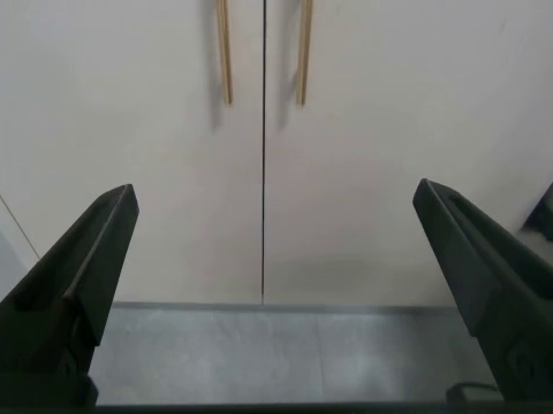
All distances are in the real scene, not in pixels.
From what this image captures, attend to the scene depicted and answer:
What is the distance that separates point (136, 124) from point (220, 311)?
0.48 m

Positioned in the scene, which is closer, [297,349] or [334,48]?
[334,48]

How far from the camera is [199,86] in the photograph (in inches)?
15.45

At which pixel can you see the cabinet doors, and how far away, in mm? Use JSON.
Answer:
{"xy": [402, 137], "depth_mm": 448}

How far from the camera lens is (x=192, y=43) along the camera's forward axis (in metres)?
0.36

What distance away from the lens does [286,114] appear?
1.372 ft

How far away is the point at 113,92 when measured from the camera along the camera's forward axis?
39.2 centimetres

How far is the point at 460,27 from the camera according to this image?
14.41 inches

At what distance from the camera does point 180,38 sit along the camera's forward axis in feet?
1.17

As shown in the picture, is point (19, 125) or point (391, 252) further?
point (391, 252)

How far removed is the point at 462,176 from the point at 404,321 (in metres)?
0.41

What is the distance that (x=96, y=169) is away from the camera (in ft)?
1.53

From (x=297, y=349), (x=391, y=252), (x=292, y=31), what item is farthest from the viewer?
(x=297, y=349)

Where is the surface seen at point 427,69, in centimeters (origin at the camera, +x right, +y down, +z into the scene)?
(15.2, -13.9, 39.3)

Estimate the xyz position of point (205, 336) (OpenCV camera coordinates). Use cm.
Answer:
(-14.3, 26.0, 74.7)

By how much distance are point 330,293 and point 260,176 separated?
283mm

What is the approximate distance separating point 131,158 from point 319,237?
0.28 metres

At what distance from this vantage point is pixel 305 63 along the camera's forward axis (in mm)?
377
